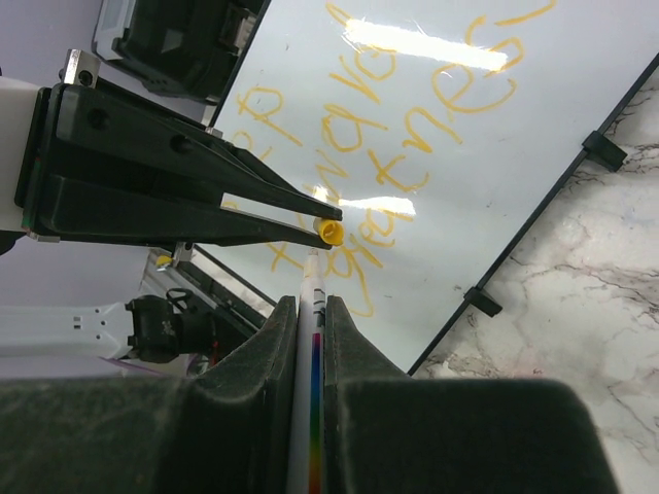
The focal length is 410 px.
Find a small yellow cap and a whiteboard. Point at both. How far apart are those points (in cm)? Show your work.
Small yellow cap: at (331, 228), depth ≈ 19.8 cm
Whiteboard: at (438, 115), depth ≈ 33.5 cm
Difference across the image ≈ 13.4 cm
Depth difference = 33.5 − 19.8 = 13.7 cm
Total distance = √(difference across the image² + depth difference²) = √(13.4² + 13.7²) = 19.2 cm
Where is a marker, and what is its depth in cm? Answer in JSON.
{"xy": [305, 447], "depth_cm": 8.8}
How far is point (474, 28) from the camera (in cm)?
31.4
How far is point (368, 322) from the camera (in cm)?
39.0
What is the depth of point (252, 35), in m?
0.37
